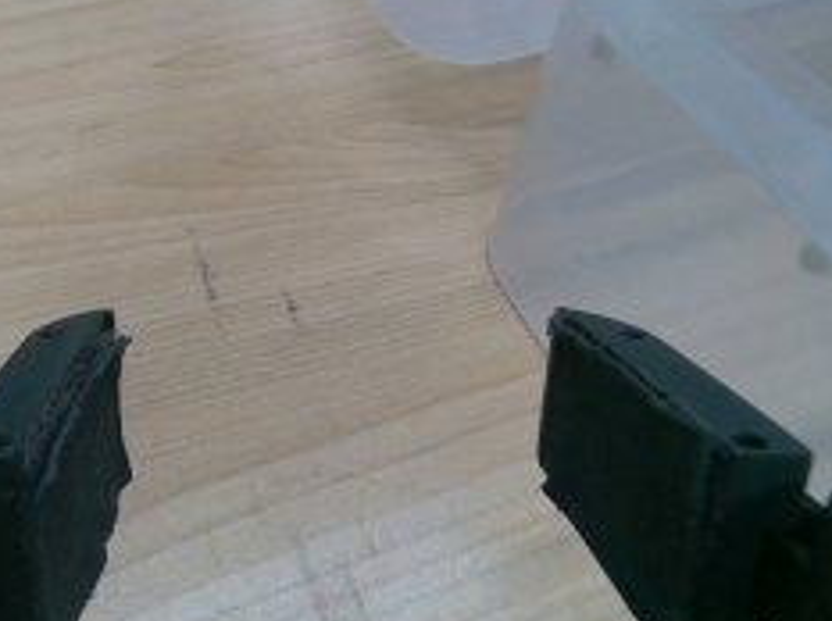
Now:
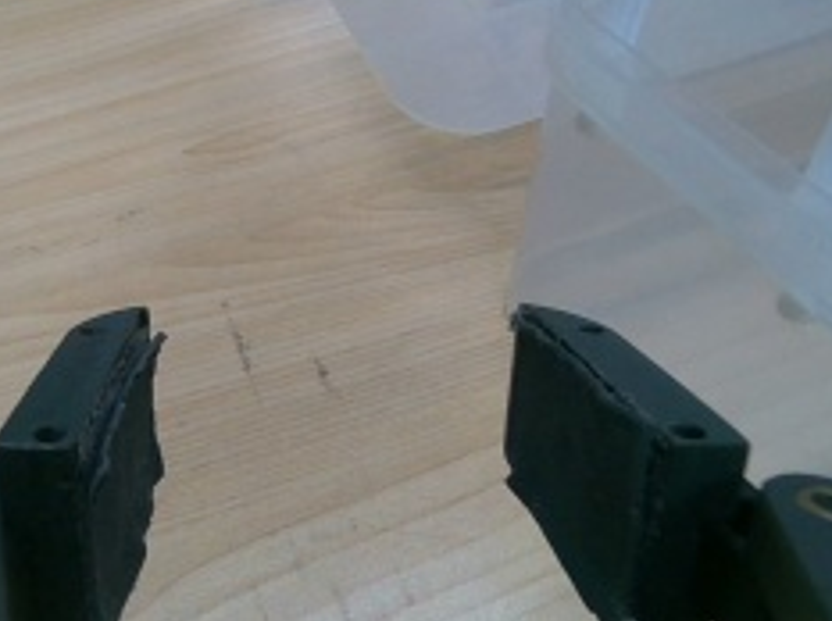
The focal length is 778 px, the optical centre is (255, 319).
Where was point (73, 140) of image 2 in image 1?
[34, 44]
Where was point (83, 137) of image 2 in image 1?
[46, 41]
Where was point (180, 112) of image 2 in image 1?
[152, 22]
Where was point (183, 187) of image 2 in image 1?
[152, 102]
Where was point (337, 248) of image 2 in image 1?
[314, 177]
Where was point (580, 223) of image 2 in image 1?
[581, 161]
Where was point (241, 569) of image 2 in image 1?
[194, 510]
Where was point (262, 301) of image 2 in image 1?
[231, 229]
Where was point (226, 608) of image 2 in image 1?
[177, 551]
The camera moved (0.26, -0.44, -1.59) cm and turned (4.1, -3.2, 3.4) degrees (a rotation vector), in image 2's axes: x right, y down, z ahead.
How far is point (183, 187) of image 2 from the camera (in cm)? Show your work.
In image 1: (152, 102)
Lens distortion: small
With the camera's turn undone = (152, 102) rotated by (-4.1, 3.2, -3.4) degrees = (187, 167)
Parallax in y = 167 − 187 = -20 px
Pixels from centre = 167 − 319 = -152 px
Depth = (focal length × move down − pixels from centre × move ahead) ÷ parallax = (778 × (-0.44) − (-152) × (-1.59)) ÷ (-20) = (-342.32 − 241.68) ÷ (-20) = -584 ÷ (-20) = 29.2 cm
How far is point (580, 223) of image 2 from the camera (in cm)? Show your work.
In image 1: (581, 161)
Lens distortion: small
With the camera's turn undone = (581, 161) rotated by (-4.1, 3.2, -3.4) degrees = (620, 195)
Parallax in x = 620 − 580 = 40 px
Pixels from centre = 620 − 255 = 365 px
Depth = (focal length × move right − pixels from centre × move ahead) ÷ parallax = (778 × 0.26 − 365 × (-1.59)) ÷ 40 = (202.28 − (-580.35)) ÷ 40 = 782.63 ÷ 40 = 19.6 cm
